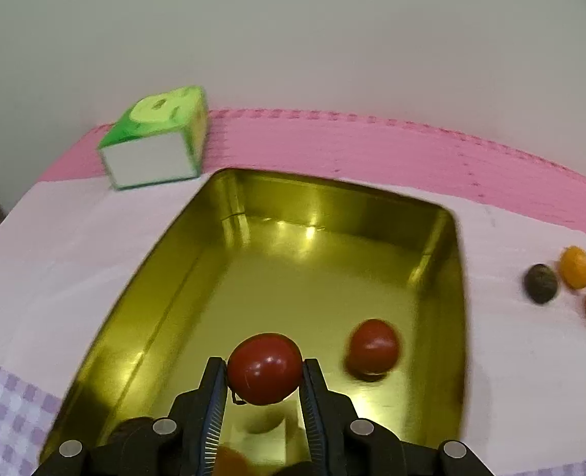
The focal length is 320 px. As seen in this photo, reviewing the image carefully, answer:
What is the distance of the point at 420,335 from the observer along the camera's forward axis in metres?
0.183

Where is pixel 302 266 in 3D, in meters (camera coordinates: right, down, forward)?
(0.007, 0.020, 0.222)

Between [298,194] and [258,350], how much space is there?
5.69 inches

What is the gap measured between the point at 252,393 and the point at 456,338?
10.8 centimetres

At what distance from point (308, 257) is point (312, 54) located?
28.3 centimetres

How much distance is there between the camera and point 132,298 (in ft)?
0.508

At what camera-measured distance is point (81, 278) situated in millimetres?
218

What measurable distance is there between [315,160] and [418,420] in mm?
259

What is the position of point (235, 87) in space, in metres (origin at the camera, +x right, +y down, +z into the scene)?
(-0.074, -0.214, 0.400)

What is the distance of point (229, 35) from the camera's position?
0.346m

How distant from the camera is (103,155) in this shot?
27.1cm

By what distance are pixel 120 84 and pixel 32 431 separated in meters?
0.477

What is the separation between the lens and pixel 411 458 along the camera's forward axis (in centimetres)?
6.3

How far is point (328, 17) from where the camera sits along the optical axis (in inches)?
12.47

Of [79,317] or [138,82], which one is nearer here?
[79,317]

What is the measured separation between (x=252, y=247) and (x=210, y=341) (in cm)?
8.1

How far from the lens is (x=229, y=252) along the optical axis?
232 mm

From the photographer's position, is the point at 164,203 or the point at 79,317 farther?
the point at 164,203

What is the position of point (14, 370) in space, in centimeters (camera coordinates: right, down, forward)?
(-21.3, 9.3, 15.4)

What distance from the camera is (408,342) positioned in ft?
0.590

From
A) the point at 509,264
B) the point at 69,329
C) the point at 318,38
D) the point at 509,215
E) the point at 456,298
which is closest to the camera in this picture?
the point at 456,298

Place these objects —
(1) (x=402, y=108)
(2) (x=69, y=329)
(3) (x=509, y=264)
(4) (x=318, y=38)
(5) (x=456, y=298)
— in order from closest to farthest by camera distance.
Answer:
(5) (x=456, y=298) < (2) (x=69, y=329) < (3) (x=509, y=264) < (4) (x=318, y=38) < (1) (x=402, y=108)
